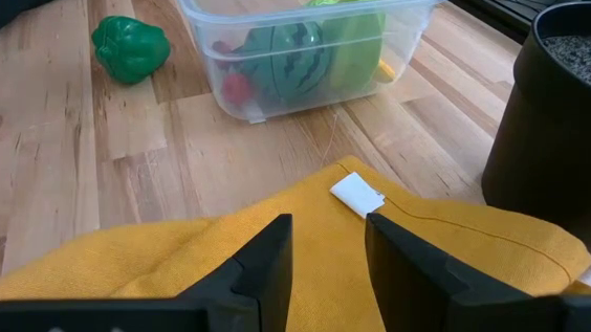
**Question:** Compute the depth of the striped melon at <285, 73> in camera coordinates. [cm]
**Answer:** Roughly 22.4 centimeters

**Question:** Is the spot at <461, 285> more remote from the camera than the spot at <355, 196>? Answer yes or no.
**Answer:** No

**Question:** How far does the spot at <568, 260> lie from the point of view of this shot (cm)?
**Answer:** Roughly 15.5 centimeters

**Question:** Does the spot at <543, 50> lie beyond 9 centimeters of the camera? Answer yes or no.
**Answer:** Yes

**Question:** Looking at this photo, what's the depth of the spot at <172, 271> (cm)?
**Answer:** Roughly 15.5 centimeters

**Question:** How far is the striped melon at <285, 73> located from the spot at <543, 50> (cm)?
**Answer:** Roughly 13.7 centimeters

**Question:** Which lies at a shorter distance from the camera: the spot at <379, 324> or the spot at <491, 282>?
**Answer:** The spot at <491, 282>

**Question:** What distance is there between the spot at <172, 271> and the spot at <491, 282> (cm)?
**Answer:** Roughly 13.2 centimeters

